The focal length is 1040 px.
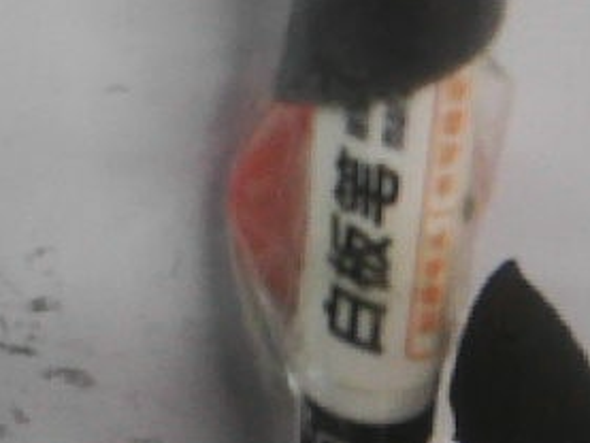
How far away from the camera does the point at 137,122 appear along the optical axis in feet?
0.404

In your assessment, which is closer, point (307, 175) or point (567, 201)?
point (307, 175)

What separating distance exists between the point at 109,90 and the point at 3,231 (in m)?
0.024

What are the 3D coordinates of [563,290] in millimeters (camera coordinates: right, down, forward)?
(34, 9, 140)

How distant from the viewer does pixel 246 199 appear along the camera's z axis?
116 mm

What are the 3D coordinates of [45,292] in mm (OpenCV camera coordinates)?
(-32, 9, 133)

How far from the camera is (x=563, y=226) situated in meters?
0.136

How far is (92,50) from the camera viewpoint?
0.118 m

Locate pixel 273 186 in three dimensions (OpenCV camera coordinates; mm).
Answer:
(-2, -4, 113)

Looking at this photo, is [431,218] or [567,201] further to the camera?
[567,201]

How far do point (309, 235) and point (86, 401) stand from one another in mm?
50

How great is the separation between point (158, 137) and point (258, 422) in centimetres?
4.4

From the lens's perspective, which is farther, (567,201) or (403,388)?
(567,201)

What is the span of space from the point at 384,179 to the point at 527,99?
34 millimetres

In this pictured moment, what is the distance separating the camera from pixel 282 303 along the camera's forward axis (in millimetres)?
114

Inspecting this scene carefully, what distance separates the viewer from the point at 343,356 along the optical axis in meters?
0.111

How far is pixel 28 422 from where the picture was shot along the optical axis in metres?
0.142

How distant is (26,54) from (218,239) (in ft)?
0.109

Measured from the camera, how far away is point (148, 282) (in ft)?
0.438

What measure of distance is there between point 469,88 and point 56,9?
48 millimetres

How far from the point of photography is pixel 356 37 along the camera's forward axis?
0.312ft
